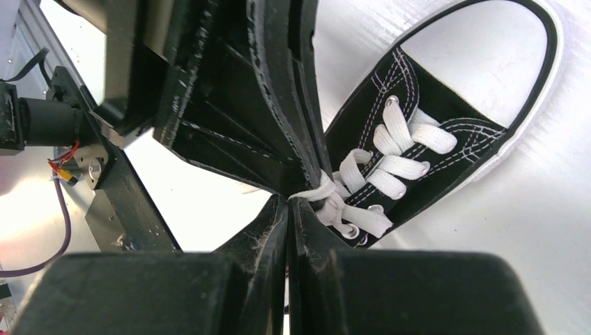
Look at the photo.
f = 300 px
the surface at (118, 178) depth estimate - 0.385 m
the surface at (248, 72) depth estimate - 0.111 m
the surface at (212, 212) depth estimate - 0.298 m
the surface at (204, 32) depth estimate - 0.089 m
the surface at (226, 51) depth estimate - 0.104 m
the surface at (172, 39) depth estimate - 0.088 m
